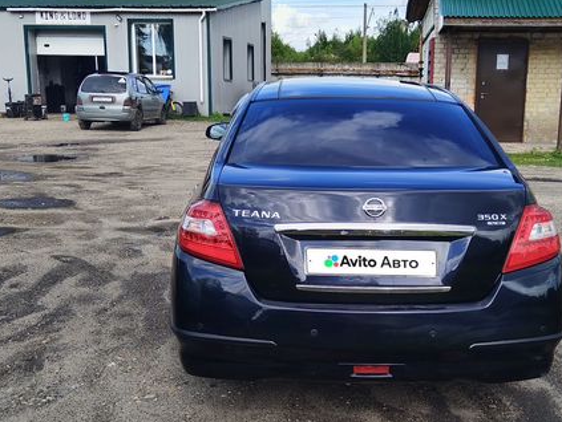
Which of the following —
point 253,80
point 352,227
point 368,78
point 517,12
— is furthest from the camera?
point 253,80

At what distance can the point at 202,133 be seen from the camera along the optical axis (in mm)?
21698

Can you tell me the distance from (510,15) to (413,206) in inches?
580

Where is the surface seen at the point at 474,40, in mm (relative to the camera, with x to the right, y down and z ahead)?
(4744, -4160, 17993)

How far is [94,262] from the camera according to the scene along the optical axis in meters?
6.42

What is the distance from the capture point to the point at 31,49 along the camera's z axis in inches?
1149

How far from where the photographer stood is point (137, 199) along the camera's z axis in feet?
31.9

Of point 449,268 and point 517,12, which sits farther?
point 517,12

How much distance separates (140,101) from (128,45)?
6.53 m

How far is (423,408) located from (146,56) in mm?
26064

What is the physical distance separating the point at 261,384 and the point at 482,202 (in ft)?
5.31

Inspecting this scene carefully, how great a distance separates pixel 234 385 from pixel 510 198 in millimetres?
1780

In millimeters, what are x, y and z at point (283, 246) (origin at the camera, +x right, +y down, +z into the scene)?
(12, 146, 3024)

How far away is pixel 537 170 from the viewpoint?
13624 mm

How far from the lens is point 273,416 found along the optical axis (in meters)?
3.57

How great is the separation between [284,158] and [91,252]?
3711 millimetres

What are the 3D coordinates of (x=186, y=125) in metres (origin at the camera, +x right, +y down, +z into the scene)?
(-3.07, -2.79, 24.50)

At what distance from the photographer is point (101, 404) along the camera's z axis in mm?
3721

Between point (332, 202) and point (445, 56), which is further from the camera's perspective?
point (445, 56)

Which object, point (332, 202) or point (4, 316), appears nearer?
point (332, 202)

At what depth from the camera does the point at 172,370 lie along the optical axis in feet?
13.5

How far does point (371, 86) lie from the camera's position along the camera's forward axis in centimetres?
435

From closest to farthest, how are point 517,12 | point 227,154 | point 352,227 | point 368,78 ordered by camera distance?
point 352,227, point 227,154, point 368,78, point 517,12
